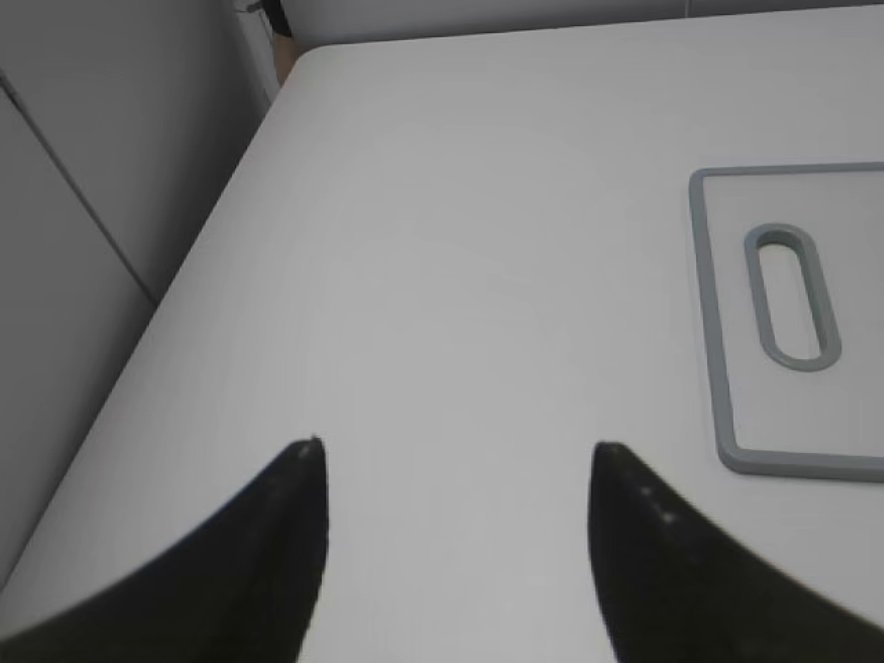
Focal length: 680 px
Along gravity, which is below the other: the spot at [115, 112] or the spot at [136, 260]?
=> spot at [136, 260]
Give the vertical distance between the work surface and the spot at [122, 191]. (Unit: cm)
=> 6.1
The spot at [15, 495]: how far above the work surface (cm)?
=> 1.9
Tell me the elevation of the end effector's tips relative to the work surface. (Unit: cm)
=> 22.3
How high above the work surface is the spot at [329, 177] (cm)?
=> 0.0
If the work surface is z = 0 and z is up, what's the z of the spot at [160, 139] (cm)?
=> 5.4
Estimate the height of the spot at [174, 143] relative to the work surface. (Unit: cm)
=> 4.2
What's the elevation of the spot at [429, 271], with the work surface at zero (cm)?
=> 0.0
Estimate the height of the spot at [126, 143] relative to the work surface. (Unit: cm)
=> 7.9
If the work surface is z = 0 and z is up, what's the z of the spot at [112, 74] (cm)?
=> 11.7
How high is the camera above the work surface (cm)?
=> 33.4
